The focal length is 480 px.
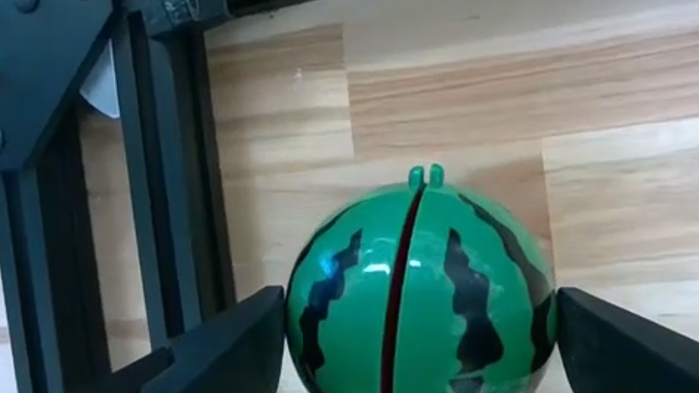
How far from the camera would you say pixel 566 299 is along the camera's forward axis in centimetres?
9.7

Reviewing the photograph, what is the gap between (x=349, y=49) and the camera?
0.499 ft

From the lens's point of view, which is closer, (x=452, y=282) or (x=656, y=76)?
(x=452, y=282)

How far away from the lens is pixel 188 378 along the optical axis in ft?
0.213

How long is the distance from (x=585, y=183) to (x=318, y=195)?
8.1cm

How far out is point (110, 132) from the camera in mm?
177

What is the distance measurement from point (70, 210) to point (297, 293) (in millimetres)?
114

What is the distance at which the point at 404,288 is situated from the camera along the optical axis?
9.0 centimetres

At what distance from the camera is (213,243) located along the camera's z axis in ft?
0.513

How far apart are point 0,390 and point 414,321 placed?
0.635 feet

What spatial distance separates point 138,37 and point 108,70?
14 millimetres

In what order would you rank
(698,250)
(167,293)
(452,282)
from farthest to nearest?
1. (167,293)
2. (698,250)
3. (452,282)

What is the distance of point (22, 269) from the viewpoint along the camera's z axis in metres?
0.168

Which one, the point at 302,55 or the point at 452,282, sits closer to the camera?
the point at 452,282

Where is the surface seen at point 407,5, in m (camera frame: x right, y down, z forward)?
(0.018, -0.058, 0.147)

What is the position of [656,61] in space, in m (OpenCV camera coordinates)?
(0.084, -0.037, 0.127)

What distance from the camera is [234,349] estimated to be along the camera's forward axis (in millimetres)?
77
